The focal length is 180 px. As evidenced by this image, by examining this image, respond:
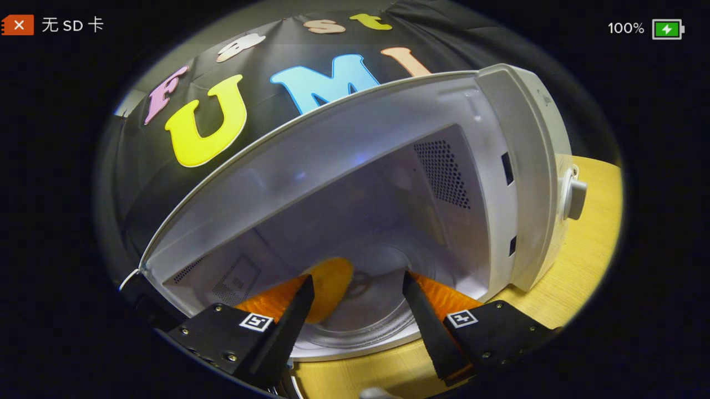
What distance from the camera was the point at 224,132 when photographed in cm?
37.6

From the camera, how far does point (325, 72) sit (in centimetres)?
42.9

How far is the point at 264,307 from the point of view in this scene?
84 millimetres

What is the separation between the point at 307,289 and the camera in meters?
0.127

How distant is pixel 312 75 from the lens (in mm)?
421

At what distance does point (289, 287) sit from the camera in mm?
118

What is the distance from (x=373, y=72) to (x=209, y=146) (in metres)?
0.606

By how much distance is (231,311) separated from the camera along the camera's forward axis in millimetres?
62

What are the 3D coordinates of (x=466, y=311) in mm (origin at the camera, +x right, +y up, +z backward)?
(60, -67, -65)

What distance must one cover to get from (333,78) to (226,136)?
394 mm

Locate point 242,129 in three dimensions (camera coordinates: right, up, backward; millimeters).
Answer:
(-330, 246, -398)

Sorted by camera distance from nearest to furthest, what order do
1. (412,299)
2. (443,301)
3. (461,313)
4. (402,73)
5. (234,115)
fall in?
1. (461,313)
2. (443,301)
3. (412,299)
4. (234,115)
5. (402,73)

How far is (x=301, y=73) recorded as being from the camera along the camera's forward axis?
0.411 meters

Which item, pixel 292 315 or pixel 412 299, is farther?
pixel 412 299

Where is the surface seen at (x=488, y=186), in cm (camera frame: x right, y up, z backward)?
(8.1, 1.2, -8.6)

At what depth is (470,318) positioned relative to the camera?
2.25 inches

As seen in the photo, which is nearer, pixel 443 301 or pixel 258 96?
pixel 443 301

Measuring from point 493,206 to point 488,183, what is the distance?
1.9 centimetres

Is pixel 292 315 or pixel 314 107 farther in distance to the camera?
pixel 314 107

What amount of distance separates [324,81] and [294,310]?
62.9 centimetres

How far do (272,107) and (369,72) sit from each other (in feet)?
1.187

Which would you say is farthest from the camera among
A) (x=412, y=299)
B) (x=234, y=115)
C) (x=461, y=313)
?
(x=234, y=115)
